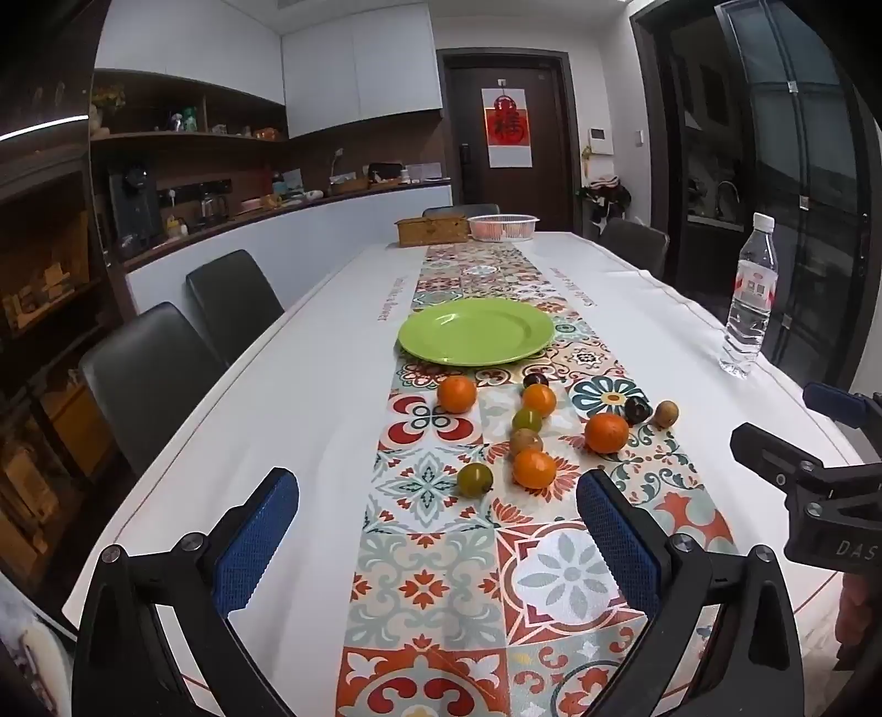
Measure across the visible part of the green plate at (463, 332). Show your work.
Real span ≈ 21.2 cm
Edges: (398, 334), (553, 330)
Span in the image = √((553 - 398)² + (334 - 330)²) = 155 px
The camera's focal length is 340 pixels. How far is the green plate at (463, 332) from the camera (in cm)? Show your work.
Distance = focal length × real span / span in the image = 340 × 21.2 / 155 = 46.5 cm
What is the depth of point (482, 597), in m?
0.178
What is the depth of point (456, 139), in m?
2.027
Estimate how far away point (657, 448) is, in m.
0.260
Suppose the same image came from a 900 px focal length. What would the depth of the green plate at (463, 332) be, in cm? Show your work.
Distance = focal length × real span / span in the image = 900 × 21.2 / 155 = 123.1 cm
